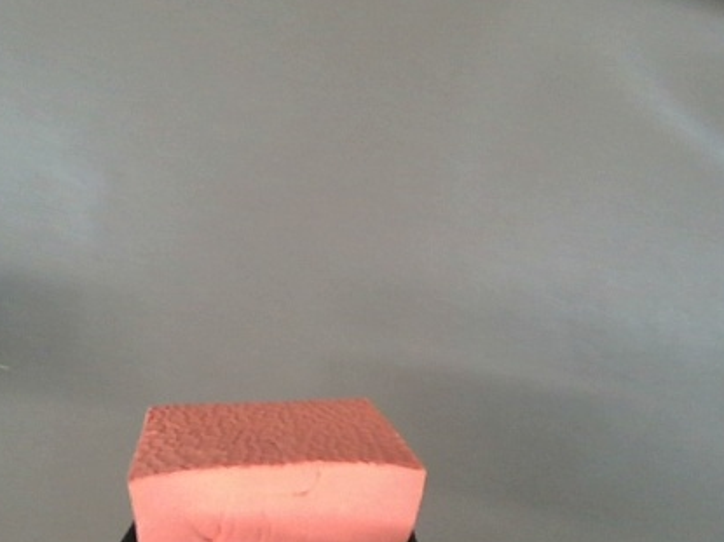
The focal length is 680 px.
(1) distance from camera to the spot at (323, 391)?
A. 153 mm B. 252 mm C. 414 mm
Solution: C.
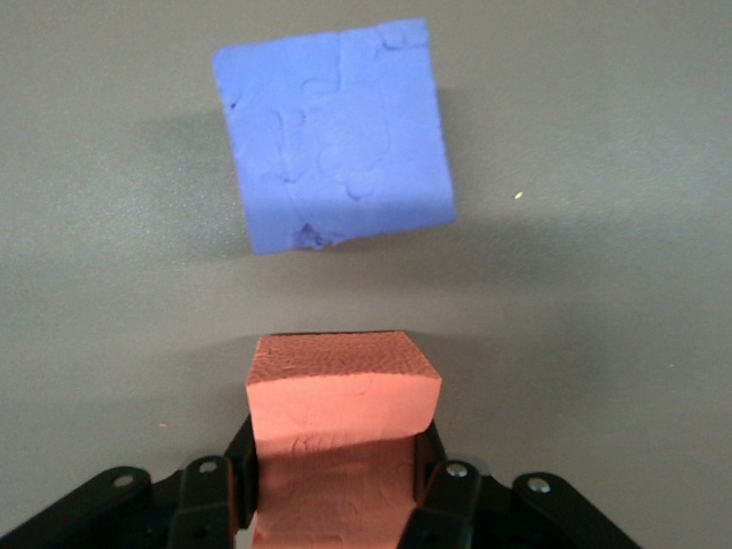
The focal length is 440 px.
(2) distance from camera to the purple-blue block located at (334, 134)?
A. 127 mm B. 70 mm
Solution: A.
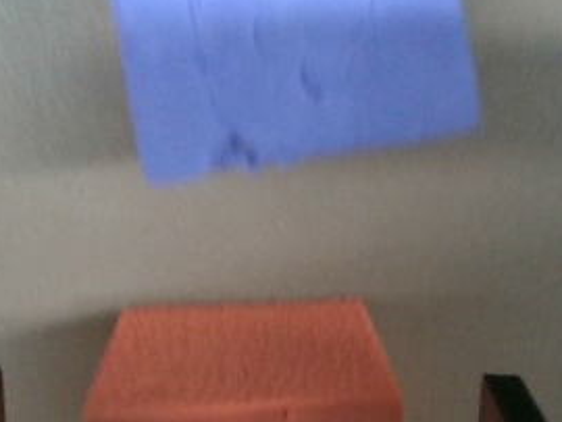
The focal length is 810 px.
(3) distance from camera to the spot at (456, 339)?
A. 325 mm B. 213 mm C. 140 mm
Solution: B.
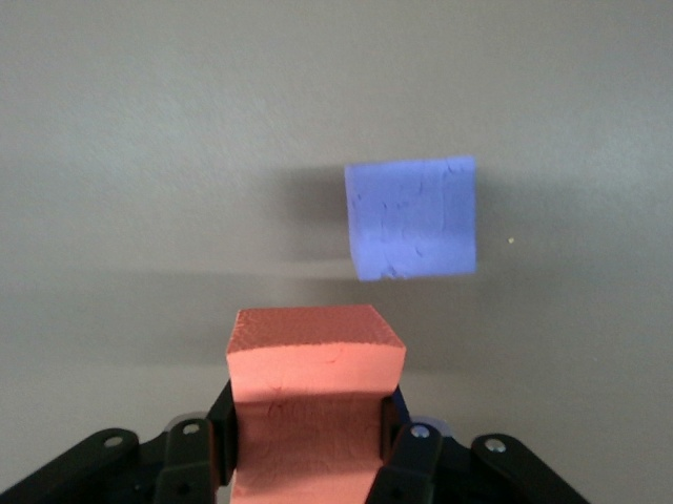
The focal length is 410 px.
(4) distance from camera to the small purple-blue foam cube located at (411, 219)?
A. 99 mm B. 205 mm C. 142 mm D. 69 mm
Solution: B.
